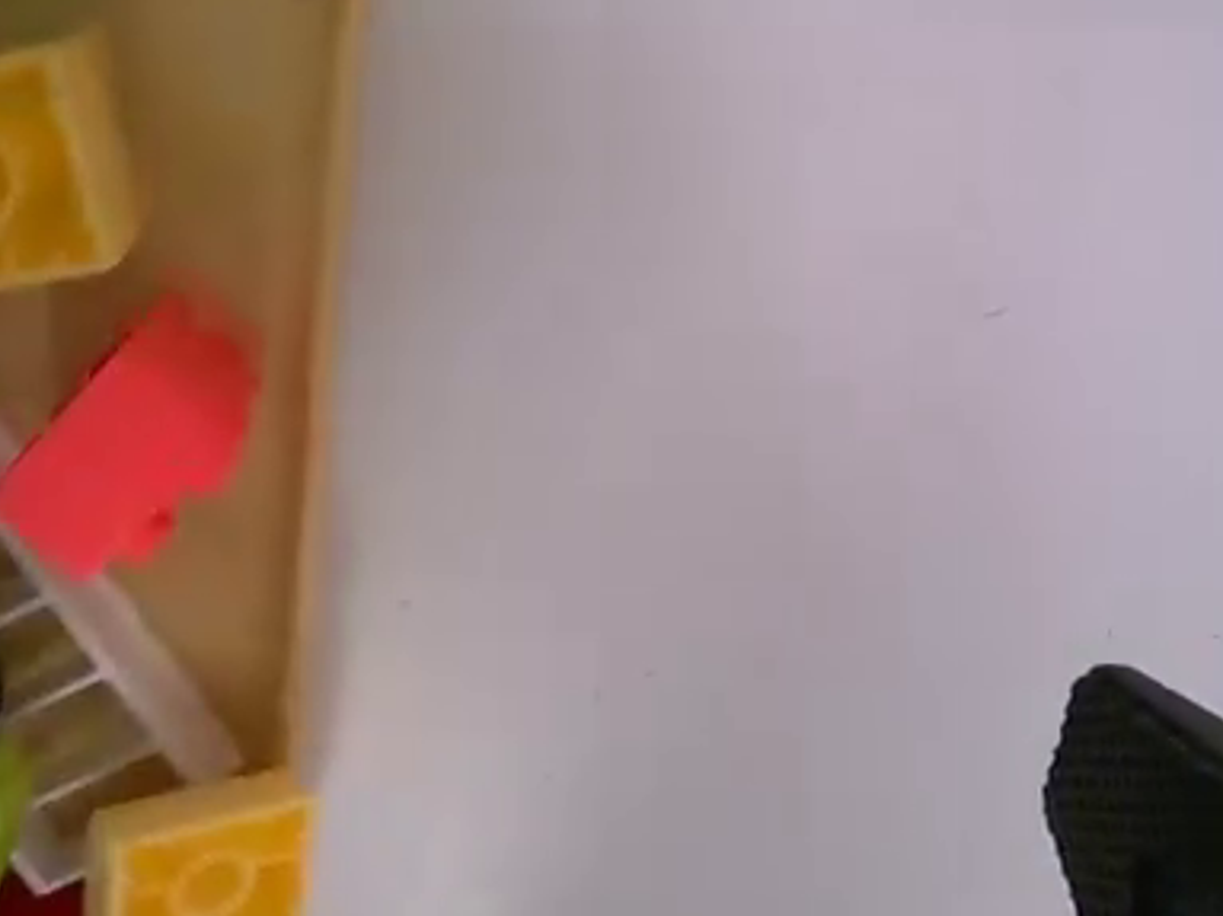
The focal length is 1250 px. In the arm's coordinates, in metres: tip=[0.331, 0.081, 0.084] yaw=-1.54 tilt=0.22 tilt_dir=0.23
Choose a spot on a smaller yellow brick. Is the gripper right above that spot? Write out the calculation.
Smaller yellow brick: at (199, 908)
Going straight down, the gripper lands at: (508, 340)
Gap right in the picture: about -0.048 m
Gap up in the picture: about -0.086 m
Picture right, in the arm's axes = (cos(yaw), sin(yaw)) = (cos(-1.54), sin(-1.54)) = (0.031, -1.000)
Picture up, in the arm's axes = (-sin(yaw), cos(yaw)) = (1.000, 0.031)
Move = gap right * picture right + gap up * picture up = -0.048 * (0.031, -1.000) + (-0.086) * (1.000, 0.031) = (-0.087, 0.045) m
Goal = tip + move = (0.331, 0.081) + (-0.087, 0.045) = (0.244, 0.126) m
Length of the move = sqrt((-0.087)^2 + 0.045^2) = 0.098 m
Lined up (within 0.02 m)? 0.098 >= 0.02, so no
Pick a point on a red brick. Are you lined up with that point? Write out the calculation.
Red brick: at (135, 435)
Going straight down, the gripper lands at: (508, 340)
Gap right in the picture: about -0.051 m
Gap up in the picture: about -0.004 m
Picture right, in the arm's axes = (cos(yaw), sin(yaw)) = (cos(-1.54), sin(-1.54)) = (0.031, -1.000)
Picture up, in the arm's axes = (-sin(yaw), cos(yaw)) = (1.000, 0.031)
Move = gap right * picture right + gap up * picture up = -0.051 * (0.031, -1.000) + (-0.004) * (1.000, 0.031) = (-0.006, 0.051) m
Goal = tip + move = (0.331, 0.081) + (-0.006, 0.051) = (0.325, 0.132) m
Length of the move = sqrt((-0.006)^2 + 0.051^2) = 0.051 m
Lined up (within 0.02 m)? 0.051 >= 0.02, so no
